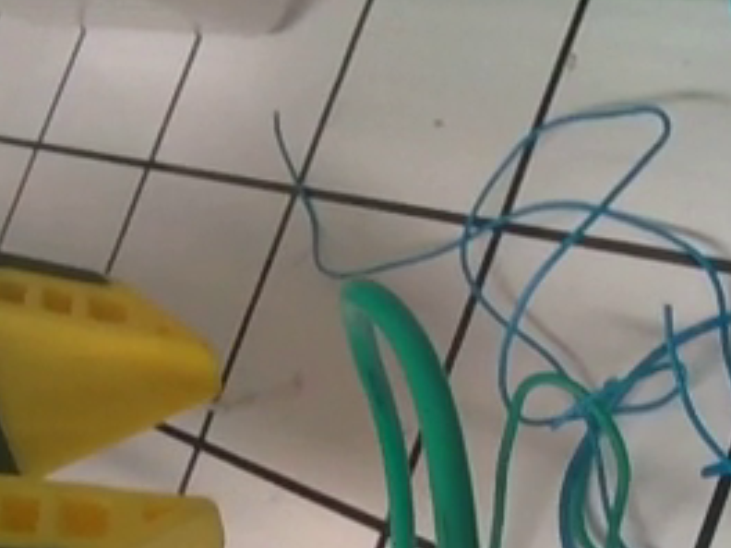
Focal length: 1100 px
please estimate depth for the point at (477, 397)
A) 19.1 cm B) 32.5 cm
B) 32.5 cm
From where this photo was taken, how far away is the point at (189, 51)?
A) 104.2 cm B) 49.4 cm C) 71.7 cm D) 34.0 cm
B) 49.4 cm
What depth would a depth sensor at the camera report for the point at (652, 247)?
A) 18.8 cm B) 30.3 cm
B) 30.3 cm
